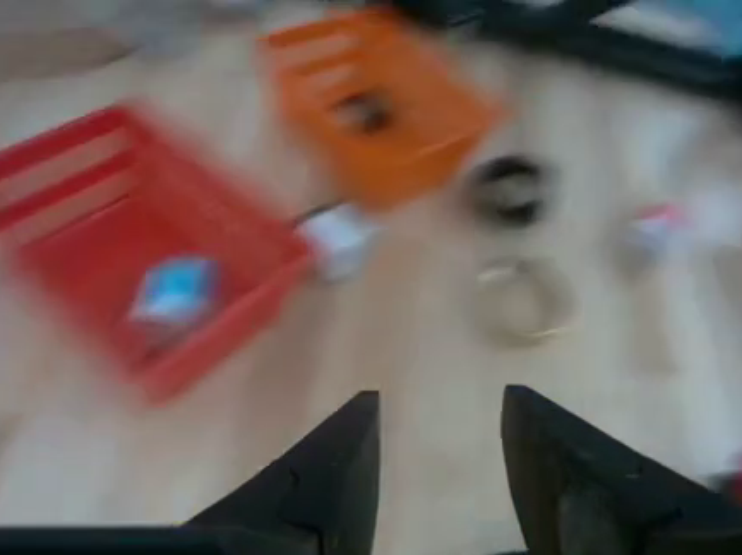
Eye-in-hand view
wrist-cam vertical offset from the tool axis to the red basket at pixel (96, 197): up: 0.8 cm
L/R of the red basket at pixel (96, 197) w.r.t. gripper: left
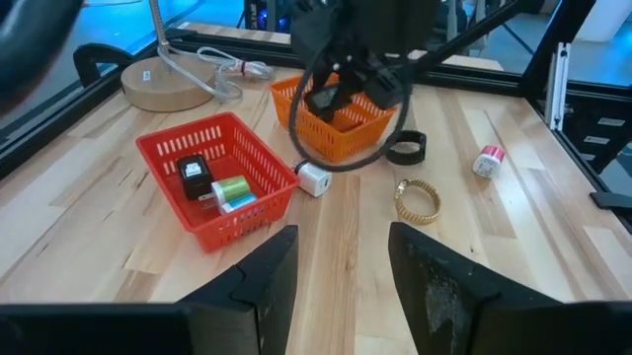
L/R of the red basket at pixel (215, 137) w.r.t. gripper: left
